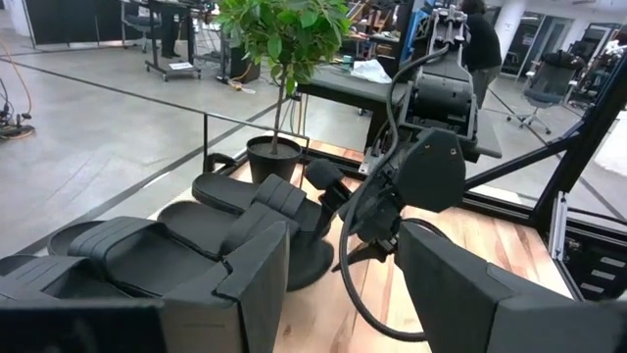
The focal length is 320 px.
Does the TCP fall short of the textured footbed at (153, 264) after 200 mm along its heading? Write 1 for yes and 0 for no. 1
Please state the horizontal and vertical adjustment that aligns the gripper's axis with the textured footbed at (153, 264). left by 226 mm, then down by 192 mm
